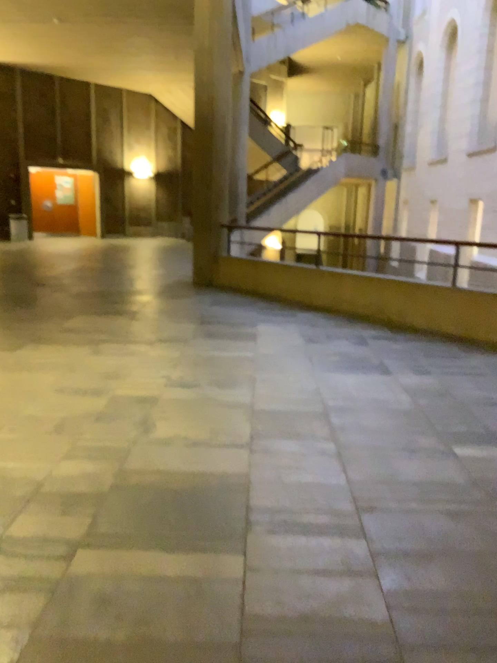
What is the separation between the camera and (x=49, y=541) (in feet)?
6.62

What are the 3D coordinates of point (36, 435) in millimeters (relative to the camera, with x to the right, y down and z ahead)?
(-1112, 584, 2930)

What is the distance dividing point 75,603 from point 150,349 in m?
2.96

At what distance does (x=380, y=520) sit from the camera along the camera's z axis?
2.21m

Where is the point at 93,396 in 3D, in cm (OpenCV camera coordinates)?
(-97, 45, 350)

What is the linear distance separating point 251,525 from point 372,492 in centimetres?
61

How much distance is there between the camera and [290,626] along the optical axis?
5.39 ft

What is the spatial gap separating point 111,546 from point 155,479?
506 mm

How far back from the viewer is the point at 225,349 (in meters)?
4.68

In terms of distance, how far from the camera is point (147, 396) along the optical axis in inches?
139

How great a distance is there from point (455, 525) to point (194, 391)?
6.21ft

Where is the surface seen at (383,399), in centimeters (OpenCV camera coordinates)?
(89, 49, 365)

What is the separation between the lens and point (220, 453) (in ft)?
9.07

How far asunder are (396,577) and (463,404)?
6.57ft

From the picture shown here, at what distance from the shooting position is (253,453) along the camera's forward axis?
2.78m

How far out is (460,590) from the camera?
1825mm

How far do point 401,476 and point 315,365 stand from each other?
1819 mm

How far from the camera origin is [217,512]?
223 cm
